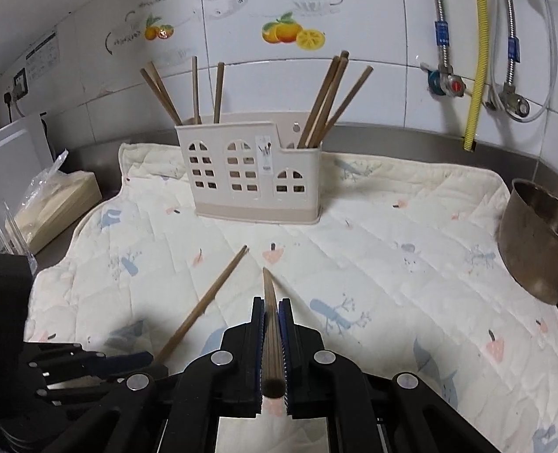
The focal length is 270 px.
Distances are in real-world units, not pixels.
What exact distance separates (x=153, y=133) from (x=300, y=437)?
0.528 m

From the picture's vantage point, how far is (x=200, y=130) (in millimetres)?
320

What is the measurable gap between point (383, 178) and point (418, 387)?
39.8cm

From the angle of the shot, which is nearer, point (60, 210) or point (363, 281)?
point (363, 281)

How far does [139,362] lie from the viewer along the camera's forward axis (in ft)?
0.577

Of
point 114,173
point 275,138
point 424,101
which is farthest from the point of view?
point 114,173

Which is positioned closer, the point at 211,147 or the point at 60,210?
the point at 211,147

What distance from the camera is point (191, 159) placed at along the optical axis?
0.356 m

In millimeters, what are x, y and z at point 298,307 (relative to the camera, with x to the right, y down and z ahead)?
(19, 77, 250)

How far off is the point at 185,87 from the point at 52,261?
39.2 centimetres

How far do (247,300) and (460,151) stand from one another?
0.415 meters

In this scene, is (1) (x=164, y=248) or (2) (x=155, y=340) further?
(1) (x=164, y=248)

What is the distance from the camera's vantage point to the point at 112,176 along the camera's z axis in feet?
1.725

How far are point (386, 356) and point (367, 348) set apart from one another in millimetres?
18

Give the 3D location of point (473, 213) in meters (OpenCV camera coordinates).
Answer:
(0.329, -0.026, 0.369)

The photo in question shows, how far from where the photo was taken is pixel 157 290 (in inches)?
10.81

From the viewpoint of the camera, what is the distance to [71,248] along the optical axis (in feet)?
1.126

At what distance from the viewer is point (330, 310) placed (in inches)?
9.62

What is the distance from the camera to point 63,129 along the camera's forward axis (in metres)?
0.506

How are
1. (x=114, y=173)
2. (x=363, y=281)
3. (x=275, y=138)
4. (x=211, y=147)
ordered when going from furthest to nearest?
(x=114, y=173) > (x=211, y=147) > (x=275, y=138) > (x=363, y=281)

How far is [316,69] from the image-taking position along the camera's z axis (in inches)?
14.85

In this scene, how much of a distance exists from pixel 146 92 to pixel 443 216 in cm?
58.0

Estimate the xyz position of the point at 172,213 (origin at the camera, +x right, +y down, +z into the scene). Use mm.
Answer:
(-171, -22, 413)
